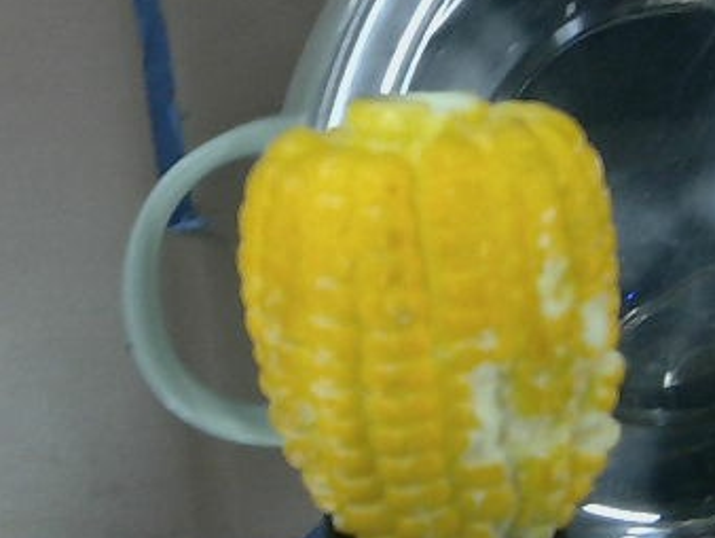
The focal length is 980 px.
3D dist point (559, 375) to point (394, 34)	0.105 metres.
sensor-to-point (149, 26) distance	0.330 metres.
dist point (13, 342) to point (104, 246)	0.046 metres.
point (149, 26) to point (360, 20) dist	0.148 metres.
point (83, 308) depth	0.343 metres.
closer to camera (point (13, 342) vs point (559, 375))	Point (559, 375).
